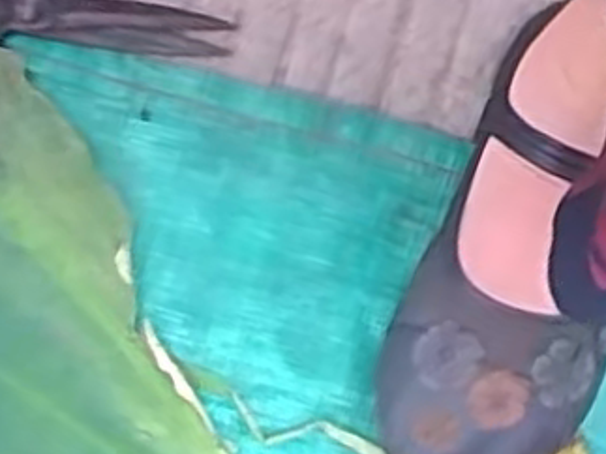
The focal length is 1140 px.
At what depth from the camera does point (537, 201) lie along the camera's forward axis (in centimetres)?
47.0

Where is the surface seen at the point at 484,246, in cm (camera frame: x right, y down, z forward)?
(7.1, 0.8, 47.4)

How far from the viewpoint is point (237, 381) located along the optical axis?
495 millimetres

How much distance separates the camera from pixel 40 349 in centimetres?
48.5

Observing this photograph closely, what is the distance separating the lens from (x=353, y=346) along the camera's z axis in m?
0.51

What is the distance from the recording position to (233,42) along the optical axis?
21.34 inches

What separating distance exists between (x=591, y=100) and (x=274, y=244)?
0.15m

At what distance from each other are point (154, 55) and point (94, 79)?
0.03 metres

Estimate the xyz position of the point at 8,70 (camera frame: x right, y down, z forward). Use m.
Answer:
(-0.133, -0.071, 0.506)

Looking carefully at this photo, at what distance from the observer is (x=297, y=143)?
0.53 meters

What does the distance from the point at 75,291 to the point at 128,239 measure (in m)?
0.03

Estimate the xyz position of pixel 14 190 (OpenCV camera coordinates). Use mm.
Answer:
(-127, -16, 492)

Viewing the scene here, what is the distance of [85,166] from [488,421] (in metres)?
0.20

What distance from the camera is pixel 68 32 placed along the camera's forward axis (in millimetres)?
524

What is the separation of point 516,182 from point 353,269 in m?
0.08

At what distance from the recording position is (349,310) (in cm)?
51.3

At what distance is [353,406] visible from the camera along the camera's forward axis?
1.643ft

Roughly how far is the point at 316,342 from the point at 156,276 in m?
0.07
